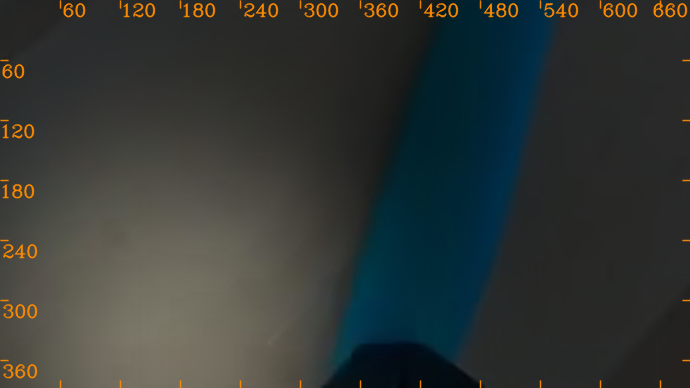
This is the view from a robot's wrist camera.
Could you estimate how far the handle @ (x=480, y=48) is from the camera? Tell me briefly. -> 112mm or so.
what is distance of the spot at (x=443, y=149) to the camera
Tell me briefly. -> Approximately 110mm.
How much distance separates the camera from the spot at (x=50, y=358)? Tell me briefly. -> The camera is 101mm from the spot at (x=50, y=358).
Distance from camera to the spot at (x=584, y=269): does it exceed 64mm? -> Yes
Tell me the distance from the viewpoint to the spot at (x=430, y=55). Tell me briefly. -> 114mm, roughly.
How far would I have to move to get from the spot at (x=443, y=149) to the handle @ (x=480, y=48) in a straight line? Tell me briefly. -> About 14mm apart.
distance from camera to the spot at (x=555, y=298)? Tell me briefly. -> It's about 123mm away.
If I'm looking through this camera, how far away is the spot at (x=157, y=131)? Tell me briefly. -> About 105mm from the camera.
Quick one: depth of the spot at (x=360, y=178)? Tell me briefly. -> Approximately 113mm.
